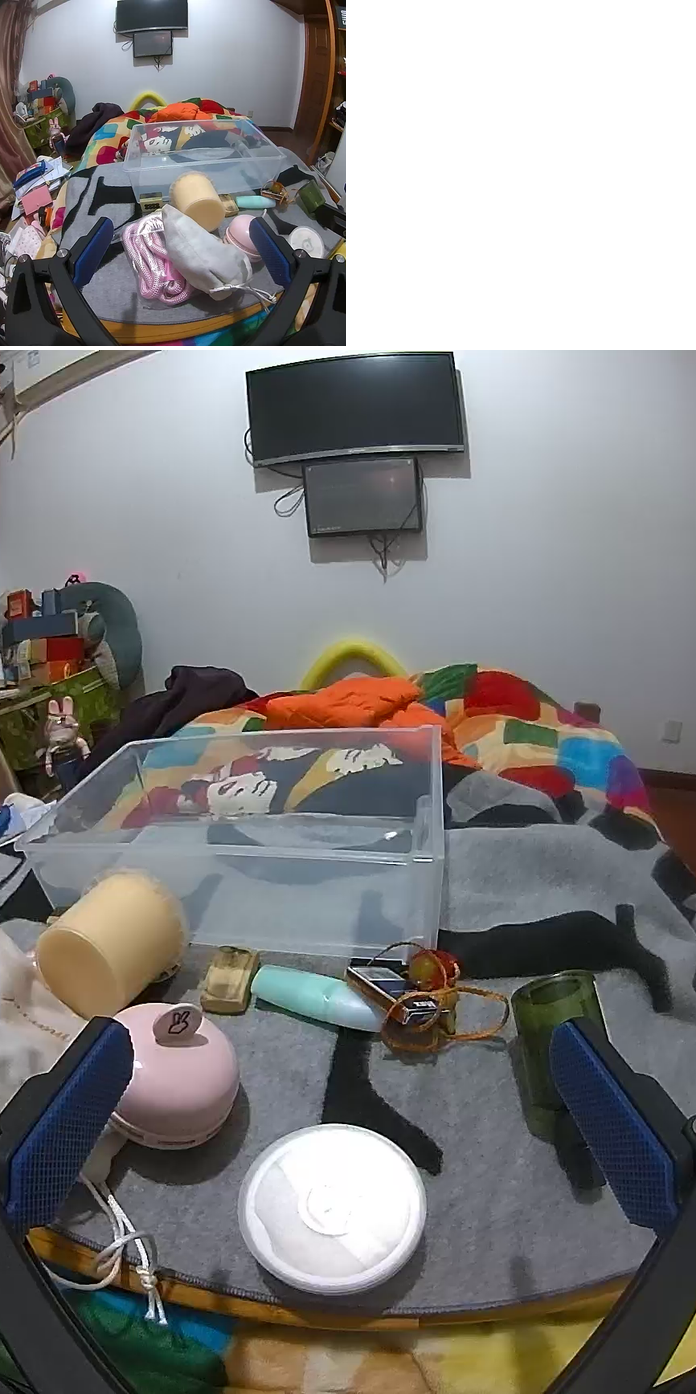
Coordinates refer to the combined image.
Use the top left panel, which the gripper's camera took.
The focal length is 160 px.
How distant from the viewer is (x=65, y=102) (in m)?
1.340

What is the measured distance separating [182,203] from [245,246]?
84 millimetres

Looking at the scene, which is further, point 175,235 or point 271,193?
point 271,193

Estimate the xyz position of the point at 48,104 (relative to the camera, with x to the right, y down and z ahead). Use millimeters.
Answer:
(-1256, -667, 1167)

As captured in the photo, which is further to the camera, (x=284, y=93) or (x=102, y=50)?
(x=284, y=93)

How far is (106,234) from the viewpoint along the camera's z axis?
95mm

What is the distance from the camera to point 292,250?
60mm

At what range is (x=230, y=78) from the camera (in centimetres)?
160.1

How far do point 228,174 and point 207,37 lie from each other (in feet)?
5.958

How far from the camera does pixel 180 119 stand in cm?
52.6

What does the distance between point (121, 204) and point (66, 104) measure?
1.701m

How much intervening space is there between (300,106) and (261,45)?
106.4 cm

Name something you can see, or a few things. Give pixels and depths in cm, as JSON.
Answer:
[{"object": "grey pouch", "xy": [202, 247], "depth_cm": 11.7}]

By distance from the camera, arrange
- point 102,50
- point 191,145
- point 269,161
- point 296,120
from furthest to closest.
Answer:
point 296,120 → point 102,50 → point 191,145 → point 269,161

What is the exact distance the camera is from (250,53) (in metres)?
1.390

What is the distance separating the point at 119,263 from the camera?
0.569 feet

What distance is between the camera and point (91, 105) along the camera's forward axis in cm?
158.9

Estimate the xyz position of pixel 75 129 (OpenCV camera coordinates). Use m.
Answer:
(-0.593, -0.258, 0.839)
